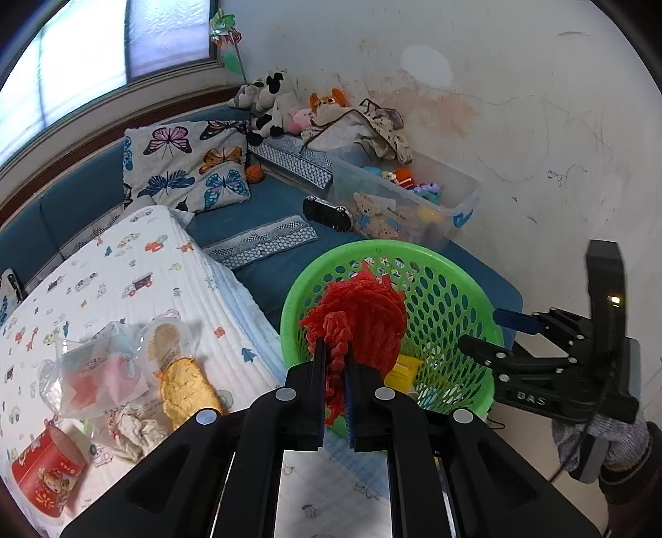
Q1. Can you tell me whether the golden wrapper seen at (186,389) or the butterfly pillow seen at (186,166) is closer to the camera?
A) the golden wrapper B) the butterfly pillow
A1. A

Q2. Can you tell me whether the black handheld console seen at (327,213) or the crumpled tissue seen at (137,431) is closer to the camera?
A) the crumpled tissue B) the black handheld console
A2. A

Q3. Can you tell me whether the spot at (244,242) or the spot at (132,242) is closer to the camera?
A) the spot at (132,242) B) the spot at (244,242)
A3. A

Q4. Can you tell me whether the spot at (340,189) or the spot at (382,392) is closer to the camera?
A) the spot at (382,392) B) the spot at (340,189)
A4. A

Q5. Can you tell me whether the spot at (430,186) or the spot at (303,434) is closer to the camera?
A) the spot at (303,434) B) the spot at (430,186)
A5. A

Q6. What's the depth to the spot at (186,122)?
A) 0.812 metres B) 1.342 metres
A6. A

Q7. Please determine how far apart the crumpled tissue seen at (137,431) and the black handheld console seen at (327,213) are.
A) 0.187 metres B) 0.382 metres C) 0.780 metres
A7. C

